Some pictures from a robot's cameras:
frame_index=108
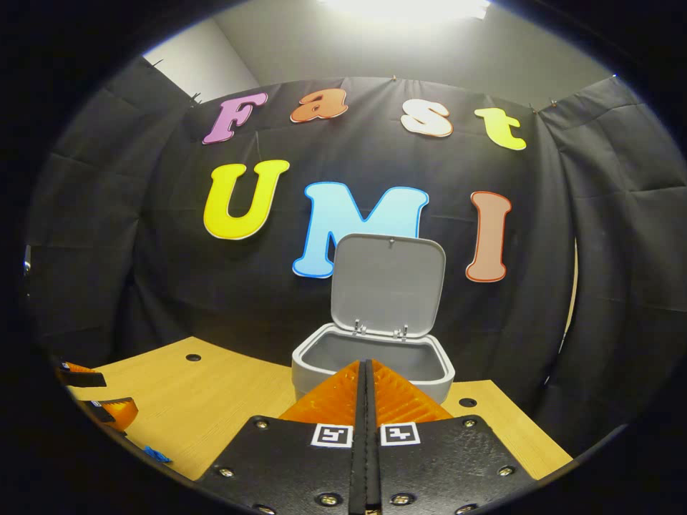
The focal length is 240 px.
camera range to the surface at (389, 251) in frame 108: 38 centimeters
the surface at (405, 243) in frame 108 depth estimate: 37 centimeters
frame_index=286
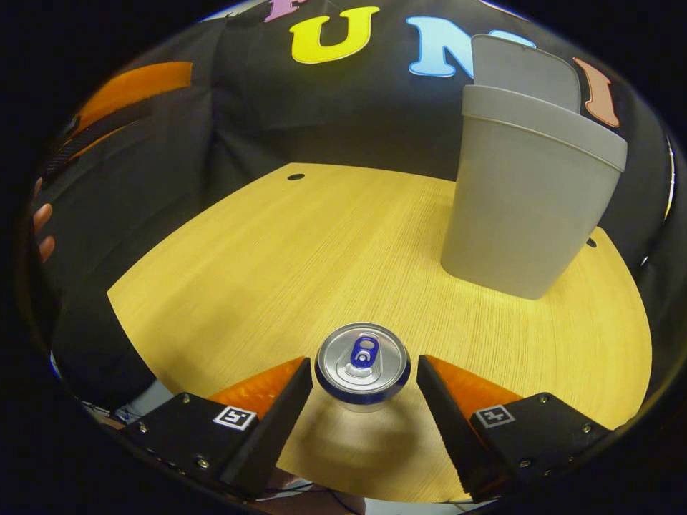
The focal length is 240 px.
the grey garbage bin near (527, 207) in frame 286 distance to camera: 18 centimeters
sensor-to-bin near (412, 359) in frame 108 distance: 38 centimeters
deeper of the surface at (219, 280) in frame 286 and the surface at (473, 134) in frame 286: the surface at (219, 280) in frame 286
